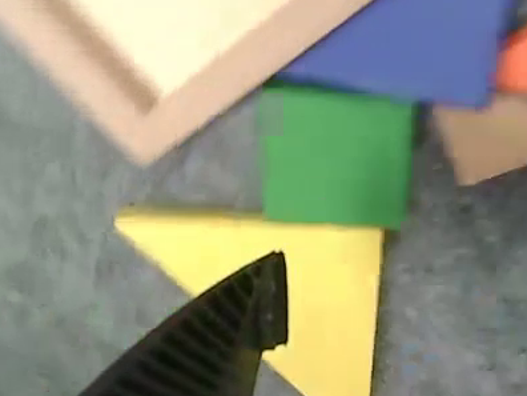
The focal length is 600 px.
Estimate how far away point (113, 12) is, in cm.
14.1
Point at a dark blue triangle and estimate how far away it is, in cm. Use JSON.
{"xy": [433, 24], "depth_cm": 13.2}
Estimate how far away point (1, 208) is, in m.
0.165
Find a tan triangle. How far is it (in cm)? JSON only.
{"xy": [506, 138], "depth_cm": 14.7}
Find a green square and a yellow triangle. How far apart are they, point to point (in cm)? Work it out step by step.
Green square: at (338, 156), depth ≈ 14.8 cm
Yellow triangle: at (333, 306), depth ≈ 16.8 cm
Offset across the image ≈ 4.1 cm
Depth offset = 16.8 - 14.8 = 2.0 cm
Straight-line distance = √(offset across the image² + depth offset²) = √(4.1² + 2.0²) = 4.6 cm
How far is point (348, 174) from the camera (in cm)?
15.0
